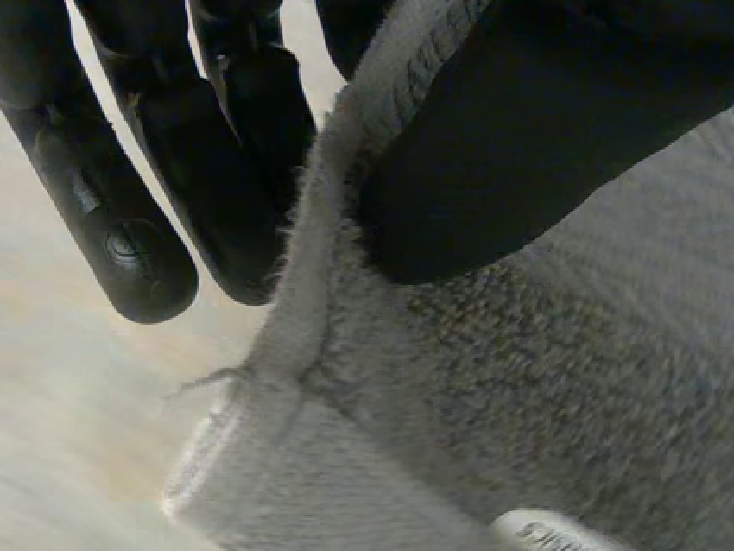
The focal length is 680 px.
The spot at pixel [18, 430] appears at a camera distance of 473 millimeters.
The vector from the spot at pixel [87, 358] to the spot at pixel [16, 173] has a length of 156 millimeters.
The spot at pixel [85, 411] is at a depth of 476 millimeters.
